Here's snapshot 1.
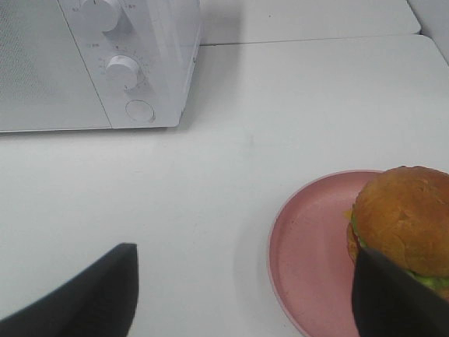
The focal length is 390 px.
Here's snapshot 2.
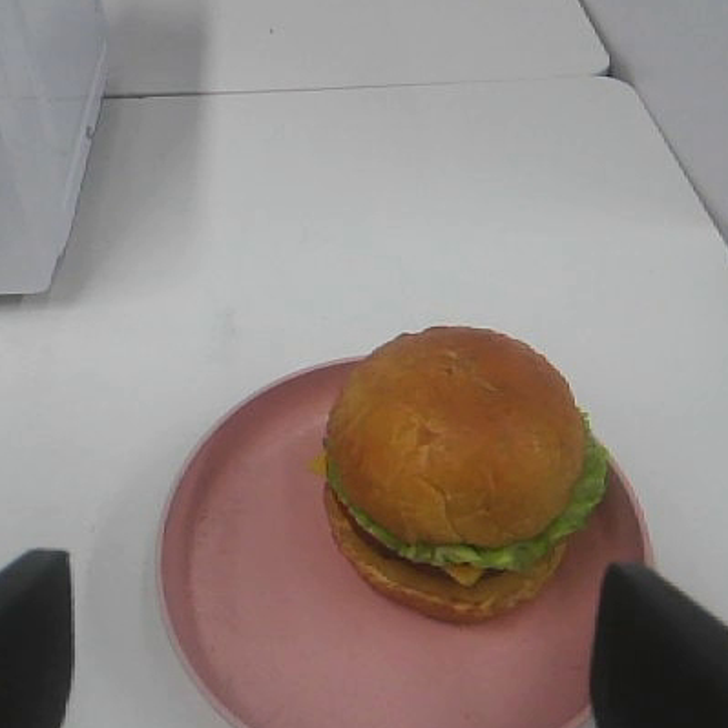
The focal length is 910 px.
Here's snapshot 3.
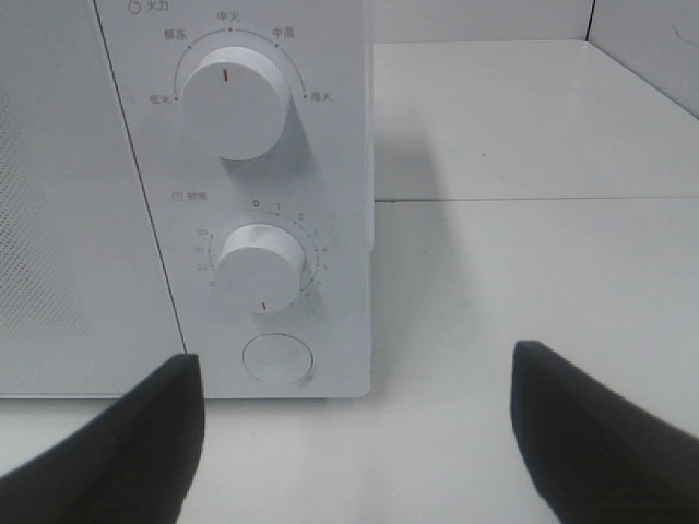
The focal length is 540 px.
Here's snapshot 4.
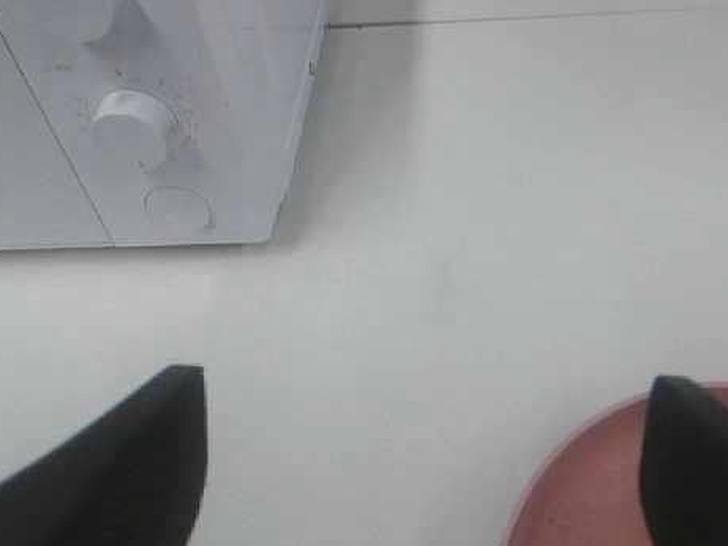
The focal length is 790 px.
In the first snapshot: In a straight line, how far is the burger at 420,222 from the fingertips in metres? 0.218
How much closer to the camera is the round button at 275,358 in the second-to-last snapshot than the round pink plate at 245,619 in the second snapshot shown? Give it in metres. 0.086
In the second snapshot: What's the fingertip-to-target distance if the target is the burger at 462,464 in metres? 0.197
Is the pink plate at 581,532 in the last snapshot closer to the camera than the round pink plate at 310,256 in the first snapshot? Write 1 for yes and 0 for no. 1
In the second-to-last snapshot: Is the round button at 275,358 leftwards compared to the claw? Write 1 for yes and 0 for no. 1
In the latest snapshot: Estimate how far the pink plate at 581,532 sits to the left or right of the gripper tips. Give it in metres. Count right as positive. 0.064
